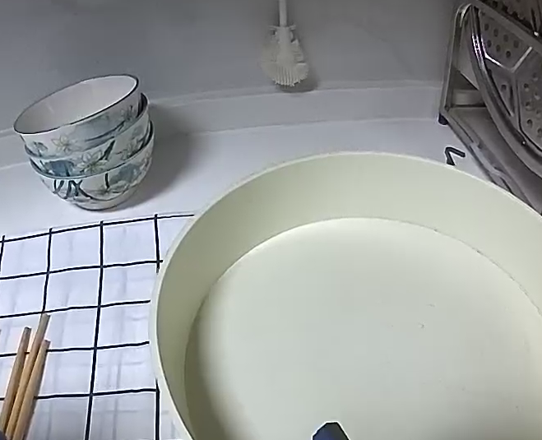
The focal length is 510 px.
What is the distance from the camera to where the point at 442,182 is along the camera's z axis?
37.4 centimetres

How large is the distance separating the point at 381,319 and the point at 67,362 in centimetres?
22.2

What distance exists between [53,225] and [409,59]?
41.8cm

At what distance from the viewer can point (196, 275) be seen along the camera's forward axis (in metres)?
0.327

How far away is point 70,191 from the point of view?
1.357ft

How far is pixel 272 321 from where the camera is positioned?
330mm

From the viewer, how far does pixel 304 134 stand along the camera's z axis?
1.796 feet

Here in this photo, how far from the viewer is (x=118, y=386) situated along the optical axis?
31.5 centimetres

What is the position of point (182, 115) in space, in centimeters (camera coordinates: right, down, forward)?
(-9.1, -11.4, 53.3)

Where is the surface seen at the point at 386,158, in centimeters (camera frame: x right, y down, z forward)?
(8.9, -4.8, 37.6)

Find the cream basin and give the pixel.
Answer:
(386, 363)

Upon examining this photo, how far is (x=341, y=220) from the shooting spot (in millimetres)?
402

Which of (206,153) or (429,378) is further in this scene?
(206,153)

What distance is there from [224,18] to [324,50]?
0.359 ft

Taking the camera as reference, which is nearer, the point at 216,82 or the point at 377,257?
the point at 377,257

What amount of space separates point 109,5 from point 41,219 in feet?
0.733

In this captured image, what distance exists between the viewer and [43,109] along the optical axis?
17.39 inches

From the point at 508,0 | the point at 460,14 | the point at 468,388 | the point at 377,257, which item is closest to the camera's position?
the point at 468,388
